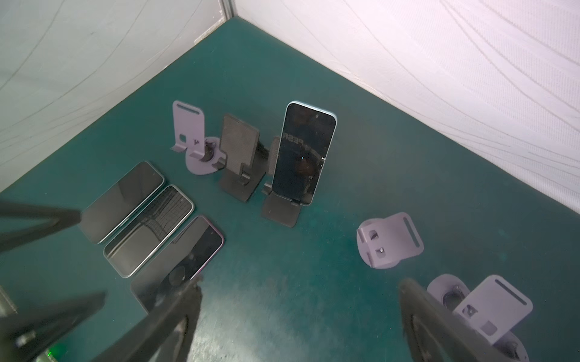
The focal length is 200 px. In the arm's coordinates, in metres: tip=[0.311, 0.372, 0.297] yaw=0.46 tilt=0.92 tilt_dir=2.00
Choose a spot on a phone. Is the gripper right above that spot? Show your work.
Phone: at (309, 126)
Where the gripper would land: (293, 282)
Offset right in the picture ≈ 0.020 m
Offset up in the picture ≈ 0.180 m
Picture right, in the arm's axes = (cos(yaw), sin(yaw)) = (cos(0.46), sin(0.46)) = (0.896, 0.444)
Picture up, in the arm's axes = (-sin(yaw), cos(yaw)) = (-0.444, 0.896)
Move = offset right * picture right + offset up * picture up = 0.020 * (0.896, 0.444) + 0.180 * (-0.444, 0.896) = (-0.062, 0.170) m
New position = tip + move = (0.311, 0.372) + (-0.062, 0.170) = (0.249, 0.542) m
Length of the move = sqrt((-0.062)^2 + 0.170^2) = 0.181 m
Lined up (within 0.02 m)? 0.181 >= 0.02, so no
